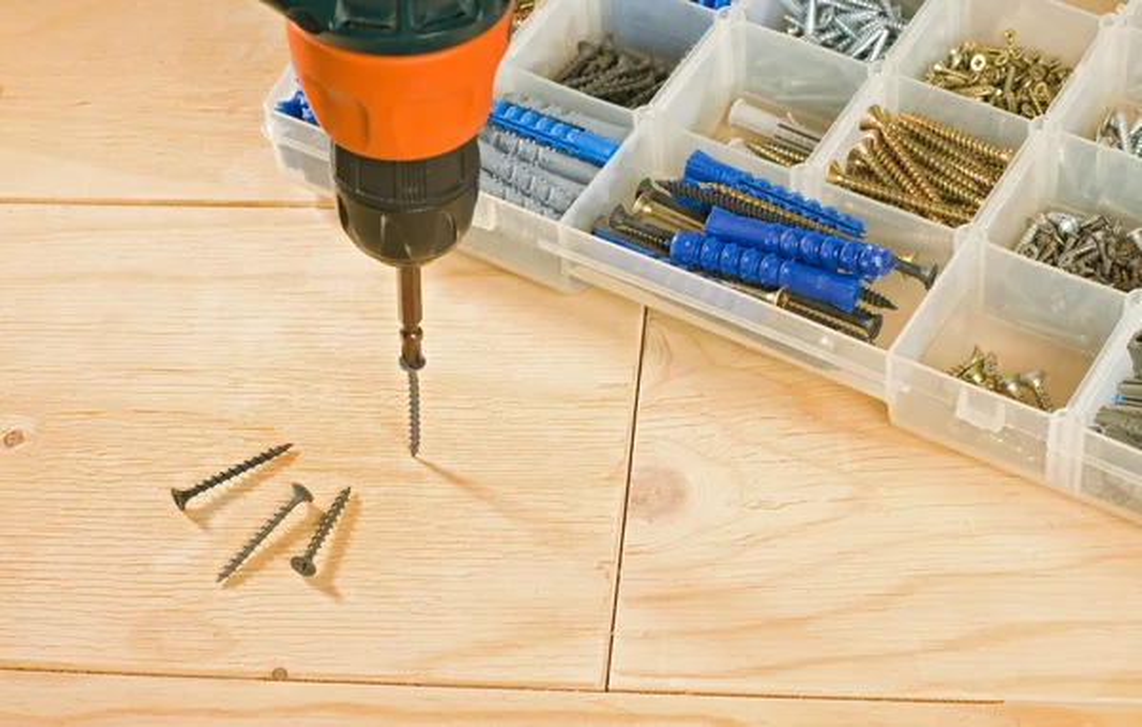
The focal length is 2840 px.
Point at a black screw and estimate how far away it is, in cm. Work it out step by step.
Location: (225, 476)
Endpoints: (176, 501), (292, 444)
Apparent size = √((292 - 176)² + (501 - 444)²) = 129 px
Actual size ≈ 3.6 cm
Distance from the camera = focal length · actual size / apparent size = 2840 · 3.6 / 129 = 79.3 cm
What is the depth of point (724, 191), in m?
0.836
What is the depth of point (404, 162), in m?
0.634
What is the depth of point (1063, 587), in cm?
76.9
